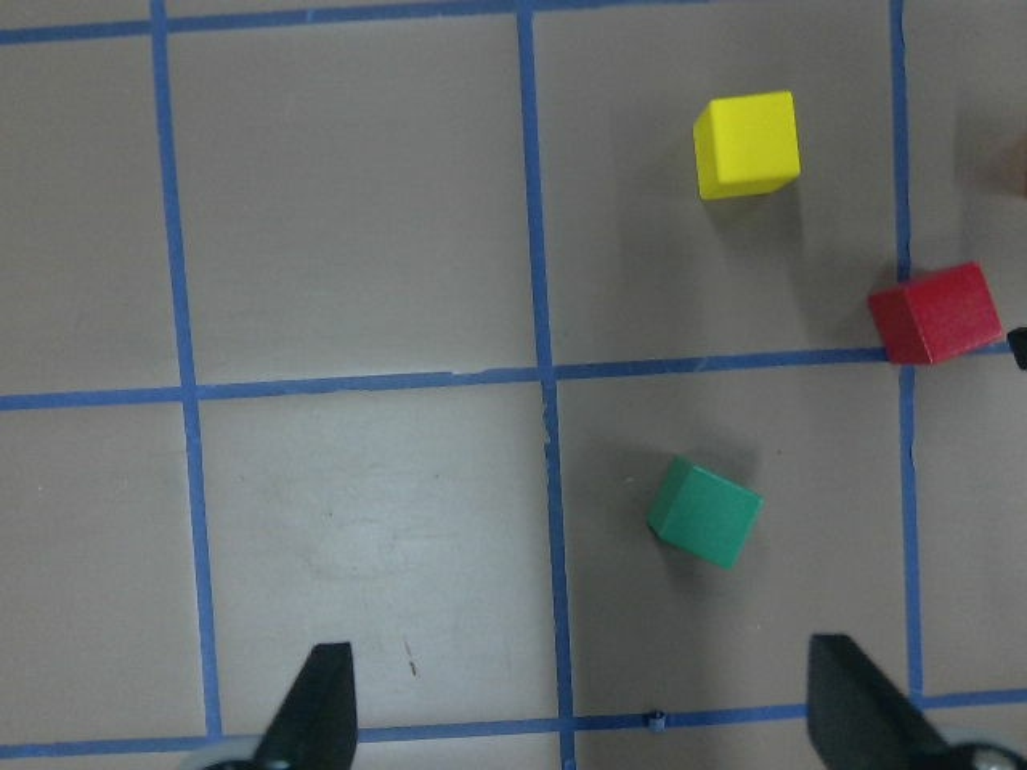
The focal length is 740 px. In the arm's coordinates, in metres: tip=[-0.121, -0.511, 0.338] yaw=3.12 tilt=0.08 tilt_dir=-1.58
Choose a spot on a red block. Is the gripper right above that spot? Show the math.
Red block: at (939, 316)
Spot straight below the gripper: (538, 460)
Gap right in the picture ≈ 0.241 m
Gap up in the picture ≈ 0.090 m
Picture right, in the arm's axes = (cos(yaw), sin(yaw)) = (cos(3.12), sin(3.12)) = (-1.000, 0.022)
Picture up, in the arm's axes = (-sin(yaw), cos(yaw)) = (-0.022, -1.000)
Move = gap right × picture right + gap up × picture up = 0.241 × (-1.000, 0.022) + 0.090 × (-0.022, -1.000) = (-0.243, -0.085) m
Goal = tip + move = (-0.121, -0.511) + (-0.243, -0.085) = (-0.364, -0.596) m
Distance to move = √((-0.243)² + (-0.085)²) = 0.257 m
Lined up (within 0.02 m)? 0.257 ≥ 0.02, so no
